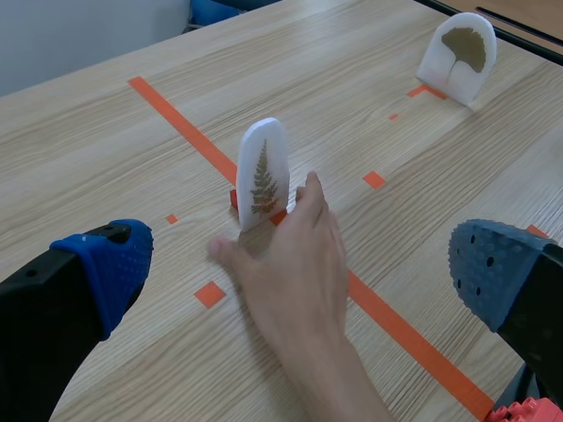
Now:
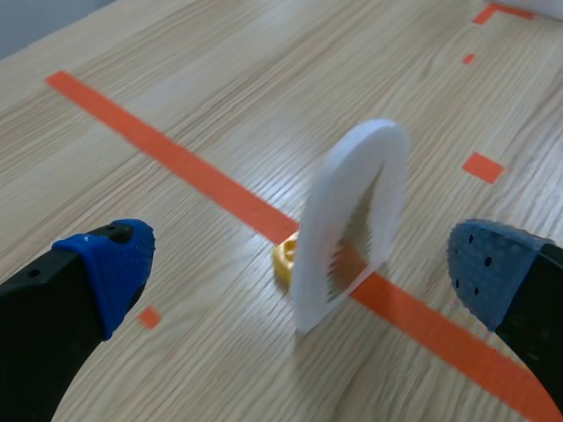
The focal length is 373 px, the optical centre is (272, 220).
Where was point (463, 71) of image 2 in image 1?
[387, 123]
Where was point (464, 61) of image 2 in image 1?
[390, 118]
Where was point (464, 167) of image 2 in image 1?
[363, 178]
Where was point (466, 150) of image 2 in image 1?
[368, 169]
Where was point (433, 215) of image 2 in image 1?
[335, 198]
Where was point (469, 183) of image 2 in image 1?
[362, 186]
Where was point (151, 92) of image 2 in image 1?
[193, 101]
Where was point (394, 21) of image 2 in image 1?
[357, 84]
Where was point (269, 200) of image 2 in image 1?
hidden
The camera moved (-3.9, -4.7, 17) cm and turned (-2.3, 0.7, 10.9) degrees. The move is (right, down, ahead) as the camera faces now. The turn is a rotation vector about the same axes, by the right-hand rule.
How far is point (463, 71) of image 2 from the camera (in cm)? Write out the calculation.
Match in image 1: (387, 123)
Lens distortion: small
Without the rotation = (387, 123) rotated by (2.3, -0.7, -10.9) degrees = (361, 87)
Disparity in x = 361 - 463 = -102 px
Pixels from centre = 361 - 272 = 89 px
Depth = (focal length × move right - pixels from centre × move ahead) / disparity = (373 × (-3.9) - 89 × 17) / (-102) = (-1454.7 - 1513) / (-102) = -2967.7 / (-102) = 29.1 cm
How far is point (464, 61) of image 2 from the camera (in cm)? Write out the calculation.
Match in image 1: (390, 118)
Lens distortion: small
Without the rotation = (390, 118) rotated by (2.3, -0.7, -10.9) degrees = (364, 82)
Disparity in x = 364 - 464 = -100 px
Pixels from centre = 364 - 272 = 92 px
Depth = (focal length × move right - pixels from centre × move ahead) / disparity = (373 × (-3.9) - 92 × 17) / (-100) = (-1454.7 - 1564) / (-100) = -3018.7 / (-100) = 30.2 cm
